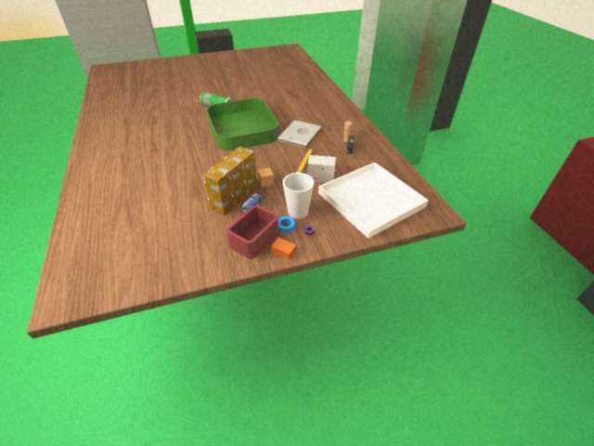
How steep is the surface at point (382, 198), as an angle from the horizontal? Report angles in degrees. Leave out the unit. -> 0
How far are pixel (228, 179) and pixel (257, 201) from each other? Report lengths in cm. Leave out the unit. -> 11.6
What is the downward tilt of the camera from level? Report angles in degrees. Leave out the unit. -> 44
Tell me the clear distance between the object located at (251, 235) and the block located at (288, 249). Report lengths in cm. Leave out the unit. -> 2.1
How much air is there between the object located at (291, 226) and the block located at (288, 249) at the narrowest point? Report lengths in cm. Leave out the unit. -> 4.1
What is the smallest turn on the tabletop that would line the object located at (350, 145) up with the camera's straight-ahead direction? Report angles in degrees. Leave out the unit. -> 11
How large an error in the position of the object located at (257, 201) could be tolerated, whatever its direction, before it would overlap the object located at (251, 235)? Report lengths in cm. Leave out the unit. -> 3.8
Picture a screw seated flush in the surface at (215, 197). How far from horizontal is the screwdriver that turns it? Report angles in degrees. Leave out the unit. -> 0
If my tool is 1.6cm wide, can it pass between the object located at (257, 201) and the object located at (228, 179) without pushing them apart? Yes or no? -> yes
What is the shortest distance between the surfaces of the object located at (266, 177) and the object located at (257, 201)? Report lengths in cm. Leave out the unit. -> 6.1
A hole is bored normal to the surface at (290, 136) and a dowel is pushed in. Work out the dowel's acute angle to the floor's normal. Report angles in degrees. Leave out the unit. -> 2
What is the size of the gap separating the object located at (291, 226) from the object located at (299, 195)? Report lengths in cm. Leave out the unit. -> 1.8
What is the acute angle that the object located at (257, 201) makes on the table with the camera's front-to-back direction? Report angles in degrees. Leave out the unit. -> 29
